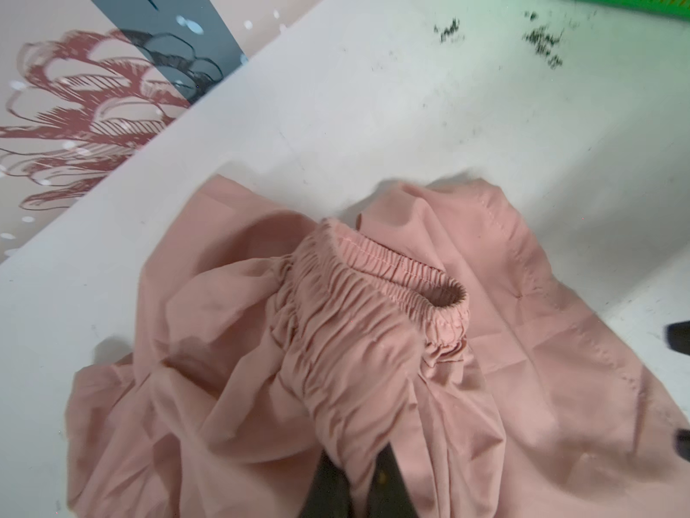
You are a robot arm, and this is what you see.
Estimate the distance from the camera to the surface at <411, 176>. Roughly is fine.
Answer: 276 millimeters
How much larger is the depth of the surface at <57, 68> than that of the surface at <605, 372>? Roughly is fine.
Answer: 73 millimeters
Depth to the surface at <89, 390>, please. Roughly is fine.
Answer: 278 millimeters
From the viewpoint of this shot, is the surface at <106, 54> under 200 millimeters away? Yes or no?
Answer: no
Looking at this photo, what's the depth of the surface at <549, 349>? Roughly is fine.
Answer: 217 millimeters
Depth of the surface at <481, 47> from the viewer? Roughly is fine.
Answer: 287 millimeters
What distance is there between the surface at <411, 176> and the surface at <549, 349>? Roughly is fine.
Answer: 176 millimeters
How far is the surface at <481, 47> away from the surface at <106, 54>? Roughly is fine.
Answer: 373 millimeters
